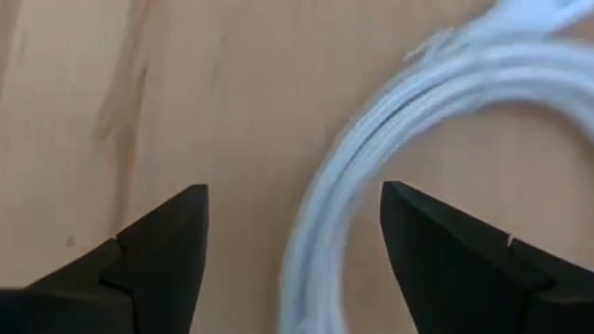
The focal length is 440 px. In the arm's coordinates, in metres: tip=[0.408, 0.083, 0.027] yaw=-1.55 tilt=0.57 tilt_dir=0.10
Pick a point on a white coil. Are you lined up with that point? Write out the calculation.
White coil: pixel (493, 111)
Spot straight below the gripper: (290, 202)
Error right in the image: about 0.066 m
Error up in the image: about 0.029 m
Image right, in the arm's axes = (cos(yaw), sin(yaw)) = (cos(-1.55), sin(-1.55)) = (0.021, -1.000)
Image up, in the arm's axes = (-sin(yaw), cos(yaw)) = (1.000, 0.021)
Move = error right * image right + error up * image up = 0.066 * (0.021, -1.000) + 0.029 * (1.000, 0.021) = (0.030, -0.065) m
Goal = tip + move = (0.408, 0.083) + (0.030, -0.065) = (0.438, 0.018) m
Distance to move = sqrt(0.030^2 + (-0.065)^2) = 0.072 m
Lined up (within 0.02 m)? 0.072 >= 0.02, so no
